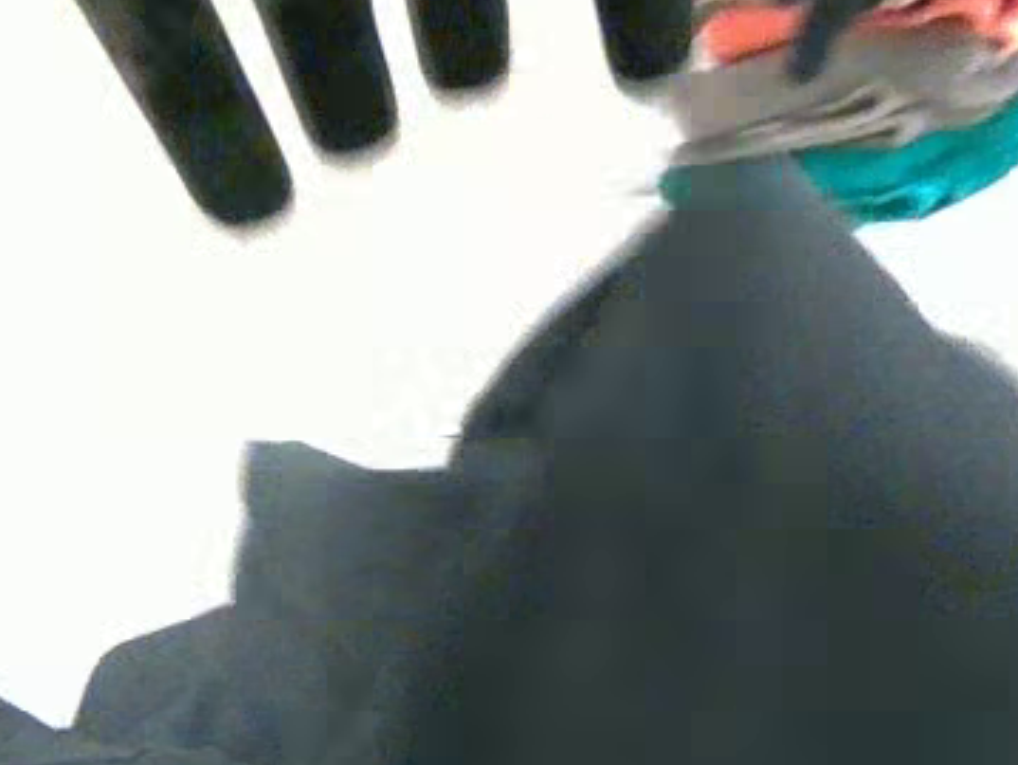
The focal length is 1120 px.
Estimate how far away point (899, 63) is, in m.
0.54
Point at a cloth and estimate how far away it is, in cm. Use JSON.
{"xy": [894, 86], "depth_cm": 54.7}
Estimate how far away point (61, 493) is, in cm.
63.5
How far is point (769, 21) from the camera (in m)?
0.59
